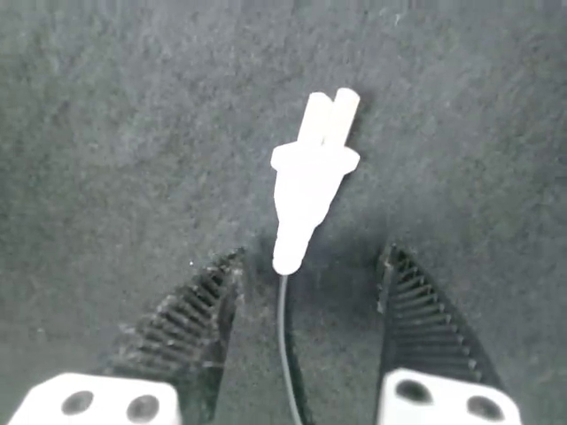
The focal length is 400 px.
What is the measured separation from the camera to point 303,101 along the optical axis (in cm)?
10.9

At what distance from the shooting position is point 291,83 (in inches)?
4.22

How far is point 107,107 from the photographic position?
4.37 inches

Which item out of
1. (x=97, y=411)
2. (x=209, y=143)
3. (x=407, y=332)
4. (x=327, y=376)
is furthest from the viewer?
(x=327, y=376)

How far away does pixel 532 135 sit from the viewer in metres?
0.111

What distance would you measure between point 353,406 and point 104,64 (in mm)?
141

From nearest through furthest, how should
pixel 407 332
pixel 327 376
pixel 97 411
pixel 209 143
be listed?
pixel 97 411
pixel 407 332
pixel 209 143
pixel 327 376

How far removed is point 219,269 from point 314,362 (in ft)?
0.192

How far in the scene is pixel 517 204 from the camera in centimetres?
11.9

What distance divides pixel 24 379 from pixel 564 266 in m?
0.191

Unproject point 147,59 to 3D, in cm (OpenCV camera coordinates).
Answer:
(-3.4, -3.9, 10.6)

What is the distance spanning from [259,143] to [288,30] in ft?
0.099

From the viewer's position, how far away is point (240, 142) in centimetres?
11.4

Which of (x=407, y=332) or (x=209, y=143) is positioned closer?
(x=407, y=332)

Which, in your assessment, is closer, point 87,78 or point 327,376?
point 87,78

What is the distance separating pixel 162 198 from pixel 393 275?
2.76 inches

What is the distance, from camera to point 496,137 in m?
0.112

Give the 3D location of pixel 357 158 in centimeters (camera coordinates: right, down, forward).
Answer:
(2.1, -1.3, 10.5)

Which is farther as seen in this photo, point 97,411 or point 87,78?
point 87,78

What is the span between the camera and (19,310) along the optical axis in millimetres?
138

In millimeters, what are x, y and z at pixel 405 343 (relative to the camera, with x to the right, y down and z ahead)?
(28, 30, 88)

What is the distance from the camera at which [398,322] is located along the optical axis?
0.094 meters

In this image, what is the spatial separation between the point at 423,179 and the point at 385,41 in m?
0.040
